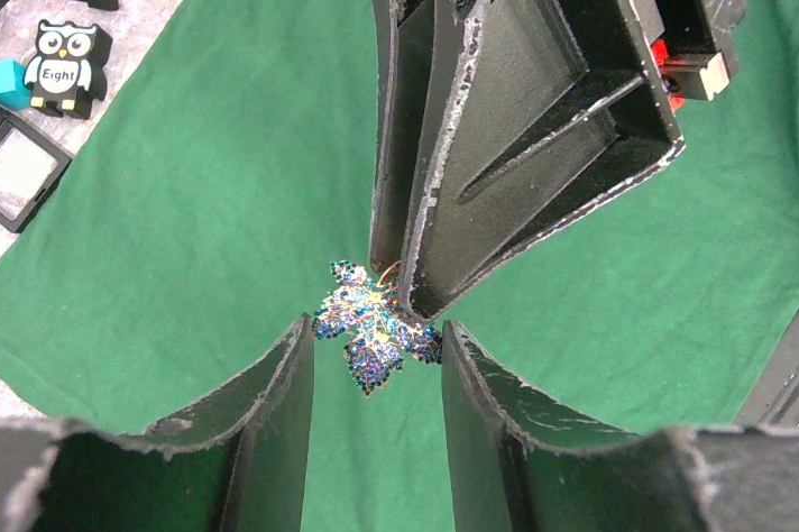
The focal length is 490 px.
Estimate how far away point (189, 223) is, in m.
0.35
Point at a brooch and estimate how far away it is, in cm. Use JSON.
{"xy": [360, 305], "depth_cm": 14.8}
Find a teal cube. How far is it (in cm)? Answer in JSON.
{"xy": [3, 89], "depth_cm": 35.3}
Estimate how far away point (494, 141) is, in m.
0.12
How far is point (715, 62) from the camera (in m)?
0.11
